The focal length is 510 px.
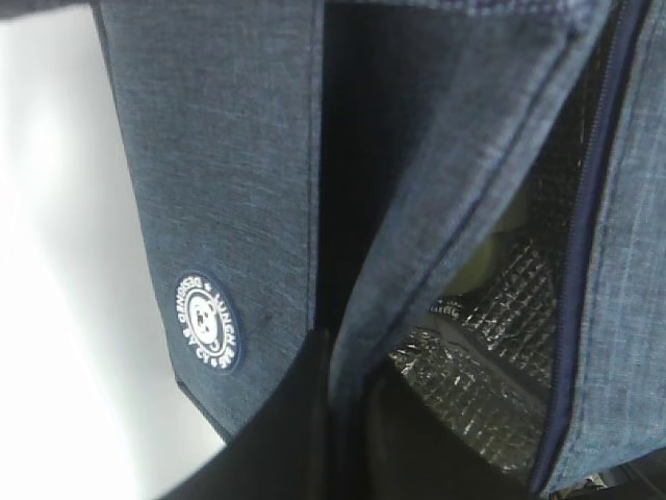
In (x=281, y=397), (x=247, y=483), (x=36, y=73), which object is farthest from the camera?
(x=36, y=73)

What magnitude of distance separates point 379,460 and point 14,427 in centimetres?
24.0

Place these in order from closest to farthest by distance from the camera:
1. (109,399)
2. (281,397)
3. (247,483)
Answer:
1. (247,483)
2. (281,397)
3. (109,399)

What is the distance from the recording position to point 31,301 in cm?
23.2

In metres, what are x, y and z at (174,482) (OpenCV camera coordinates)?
(-0.087, 0.137, 0.284)

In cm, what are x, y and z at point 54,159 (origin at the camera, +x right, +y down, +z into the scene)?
(-12.0, -3.1, 22.3)

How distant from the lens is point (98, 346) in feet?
0.818

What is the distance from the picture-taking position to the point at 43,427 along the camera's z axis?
24.7 centimetres

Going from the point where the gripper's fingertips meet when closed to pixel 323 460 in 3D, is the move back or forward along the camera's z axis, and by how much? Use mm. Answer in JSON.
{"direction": "back", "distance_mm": 49}

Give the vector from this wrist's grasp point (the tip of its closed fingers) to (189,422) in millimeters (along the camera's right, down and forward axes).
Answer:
(-80, 67, 160)

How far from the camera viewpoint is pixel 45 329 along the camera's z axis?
9.35 inches

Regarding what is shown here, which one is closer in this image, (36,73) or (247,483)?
(247,483)

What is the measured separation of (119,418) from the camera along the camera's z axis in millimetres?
262

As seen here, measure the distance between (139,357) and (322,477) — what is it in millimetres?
218

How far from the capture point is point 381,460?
6.9 cm

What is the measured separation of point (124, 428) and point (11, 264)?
0.331ft

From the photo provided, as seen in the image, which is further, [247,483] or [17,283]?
[17,283]

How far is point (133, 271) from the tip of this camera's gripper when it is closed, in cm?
16.3

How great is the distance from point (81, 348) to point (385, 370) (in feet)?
0.657

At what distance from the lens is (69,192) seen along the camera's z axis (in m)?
0.228

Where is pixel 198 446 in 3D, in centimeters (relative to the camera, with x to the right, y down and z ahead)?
(-7.4, 11.8, 28.5)

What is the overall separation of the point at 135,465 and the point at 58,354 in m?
0.076

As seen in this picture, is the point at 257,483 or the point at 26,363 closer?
the point at 257,483

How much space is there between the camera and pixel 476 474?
66 mm

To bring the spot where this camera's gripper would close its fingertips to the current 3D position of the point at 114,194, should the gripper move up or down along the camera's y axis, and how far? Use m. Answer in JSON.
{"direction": "up", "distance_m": 0.053}

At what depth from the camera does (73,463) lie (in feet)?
0.844

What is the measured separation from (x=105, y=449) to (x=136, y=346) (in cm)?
5.7
